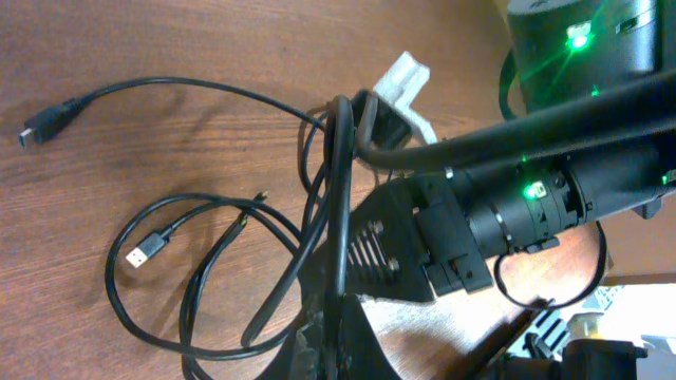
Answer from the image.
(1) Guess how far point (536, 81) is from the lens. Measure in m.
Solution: 0.155 m from the camera.
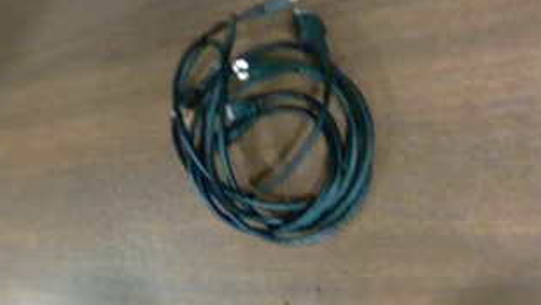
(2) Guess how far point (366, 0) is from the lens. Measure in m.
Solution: 0.438 m from the camera.
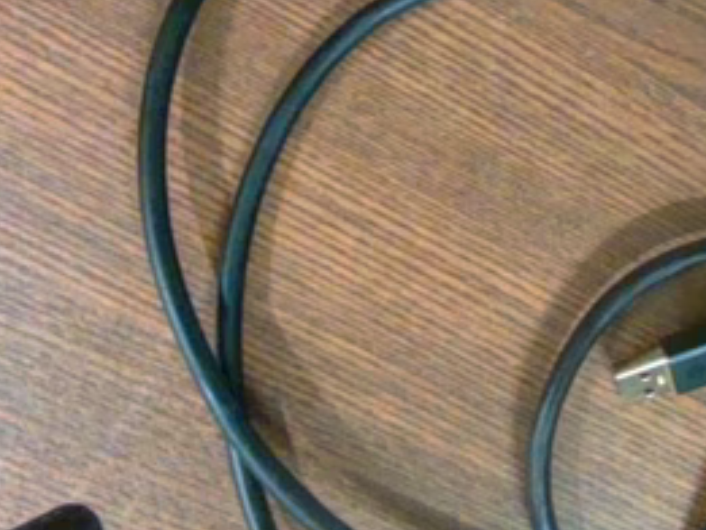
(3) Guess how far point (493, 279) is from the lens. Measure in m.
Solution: 0.198 m from the camera.
